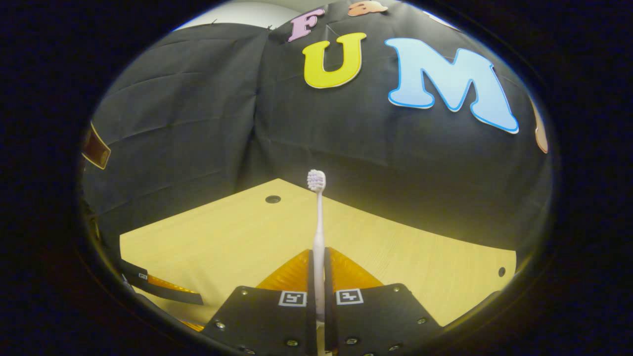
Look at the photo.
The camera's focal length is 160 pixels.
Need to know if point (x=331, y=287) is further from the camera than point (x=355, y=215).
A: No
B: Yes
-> A: No
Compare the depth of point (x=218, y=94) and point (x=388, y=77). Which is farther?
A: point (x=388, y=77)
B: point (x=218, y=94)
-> B: point (x=218, y=94)
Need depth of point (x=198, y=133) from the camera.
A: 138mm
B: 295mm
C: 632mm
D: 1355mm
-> C: 632mm
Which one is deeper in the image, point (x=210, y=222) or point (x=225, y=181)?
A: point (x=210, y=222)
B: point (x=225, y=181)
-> B: point (x=225, y=181)
